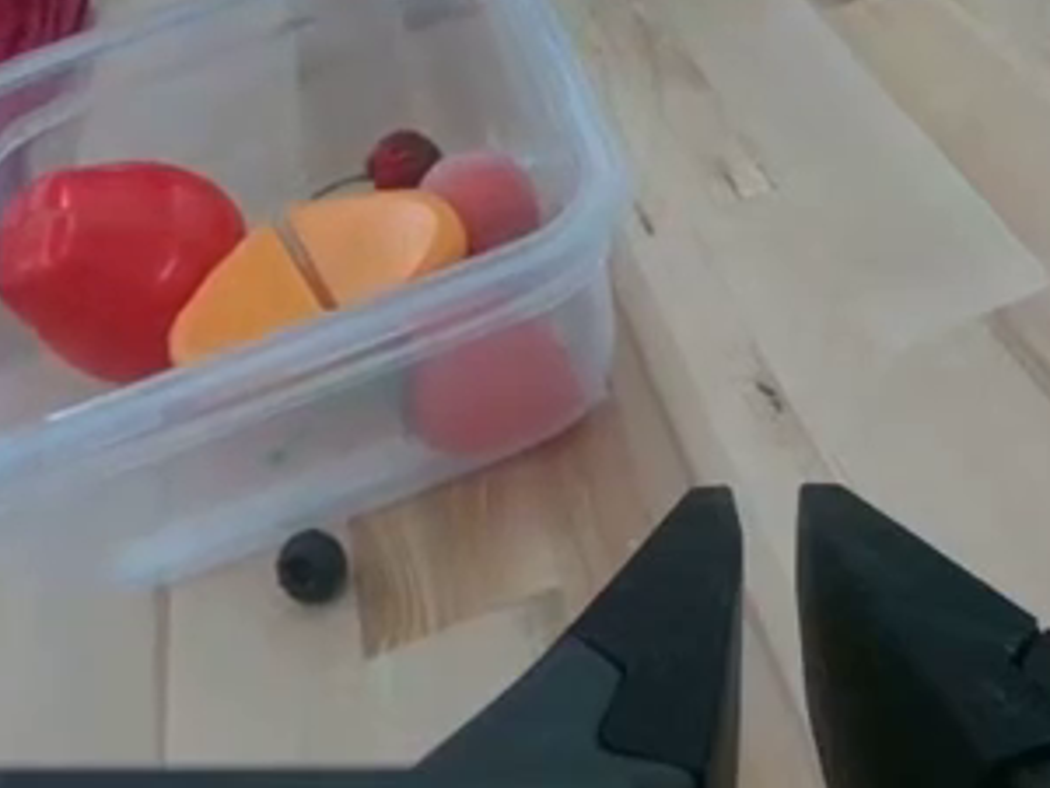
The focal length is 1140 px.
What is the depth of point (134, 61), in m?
0.321
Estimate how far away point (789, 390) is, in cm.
26.4
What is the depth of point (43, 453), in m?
0.206
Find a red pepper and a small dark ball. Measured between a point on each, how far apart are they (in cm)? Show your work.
Red pepper: pixel (113, 236), depth ~ 27.8 cm
Small dark ball: pixel (309, 569), depth ~ 24.7 cm
Gap across the image ~ 9.5 cm
Depth gap = 27.8 - 24.7 = 3.1 cm
Distance = sqrt(gap across the image**2 + depth gap**2) = sqrt(9.5**2 + 3.1**2) = 10.0 cm
